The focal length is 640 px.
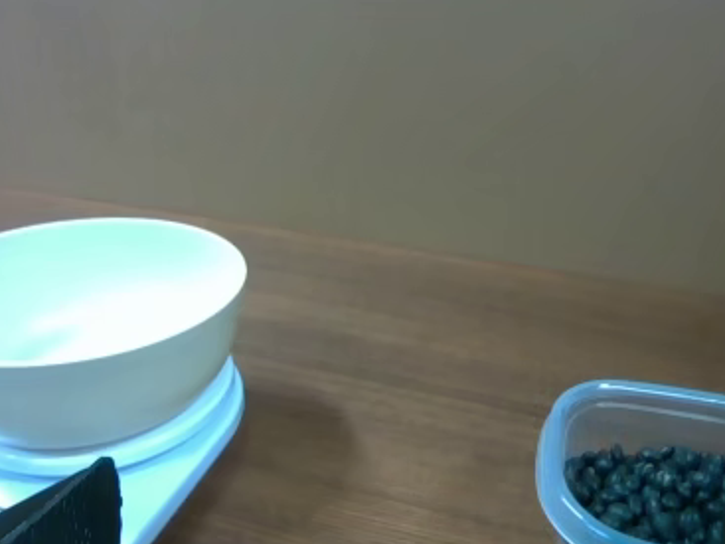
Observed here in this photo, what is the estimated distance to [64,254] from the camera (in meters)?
0.412

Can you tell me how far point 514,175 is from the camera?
0.586 metres

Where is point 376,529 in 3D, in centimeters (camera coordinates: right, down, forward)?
(0.8, 13.2, 33.0)

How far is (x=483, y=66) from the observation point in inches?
21.83

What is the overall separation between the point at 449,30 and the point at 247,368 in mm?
332

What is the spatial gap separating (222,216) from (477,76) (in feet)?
1.027

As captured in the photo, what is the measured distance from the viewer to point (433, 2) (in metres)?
0.547

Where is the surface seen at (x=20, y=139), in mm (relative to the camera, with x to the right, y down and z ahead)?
(-375, -147, 750)

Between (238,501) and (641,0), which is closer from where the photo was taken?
(238,501)

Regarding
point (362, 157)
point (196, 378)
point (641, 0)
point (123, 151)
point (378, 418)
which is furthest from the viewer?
point (123, 151)

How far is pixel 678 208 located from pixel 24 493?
0.525 meters

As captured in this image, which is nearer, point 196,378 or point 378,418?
point 196,378

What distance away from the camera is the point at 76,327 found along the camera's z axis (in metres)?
0.414

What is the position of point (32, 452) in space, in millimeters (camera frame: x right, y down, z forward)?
(-151, 83, 313)

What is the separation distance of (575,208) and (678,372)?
0.187 meters

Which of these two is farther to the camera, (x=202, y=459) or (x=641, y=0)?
(x=641, y=0)

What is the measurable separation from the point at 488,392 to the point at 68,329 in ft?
0.889

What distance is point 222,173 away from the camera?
27.01 inches

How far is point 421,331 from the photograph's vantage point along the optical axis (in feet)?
1.659

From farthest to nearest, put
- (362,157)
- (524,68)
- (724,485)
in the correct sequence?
(362,157), (524,68), (724,485)

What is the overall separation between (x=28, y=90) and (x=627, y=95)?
0.612 meters

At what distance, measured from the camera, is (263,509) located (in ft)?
1.122

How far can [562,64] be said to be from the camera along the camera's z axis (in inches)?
20.95
